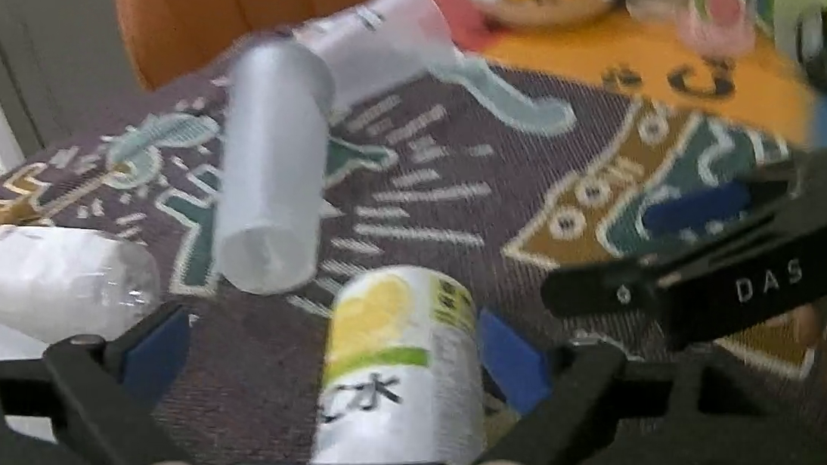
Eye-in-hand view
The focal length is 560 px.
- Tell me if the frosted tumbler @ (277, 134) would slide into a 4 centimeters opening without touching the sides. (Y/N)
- N.
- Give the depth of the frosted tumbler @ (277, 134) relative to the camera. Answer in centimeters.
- The depth is 34.0 centimeters.
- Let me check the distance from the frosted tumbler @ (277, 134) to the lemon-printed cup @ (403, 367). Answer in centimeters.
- Roughly 19.4 centimeters.
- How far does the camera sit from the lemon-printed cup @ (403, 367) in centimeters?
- 17.8 centimeters from the camera.
